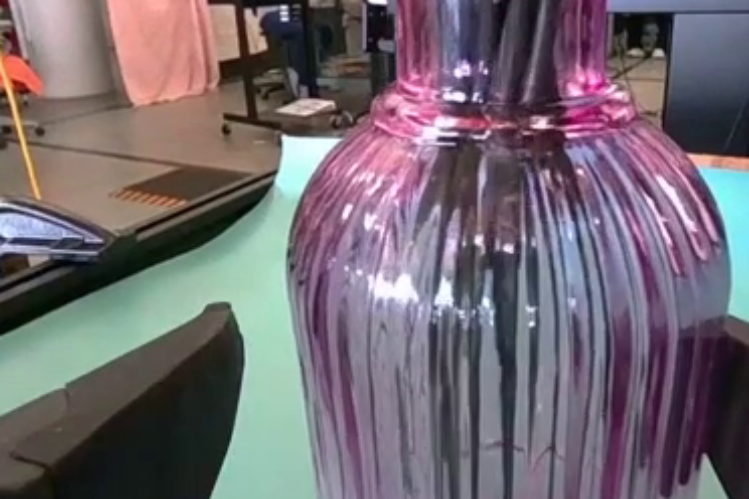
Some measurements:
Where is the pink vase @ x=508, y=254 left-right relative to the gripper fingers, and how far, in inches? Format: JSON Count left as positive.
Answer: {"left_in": -0.1}
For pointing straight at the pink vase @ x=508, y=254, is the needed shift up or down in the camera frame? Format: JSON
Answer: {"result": "up"}
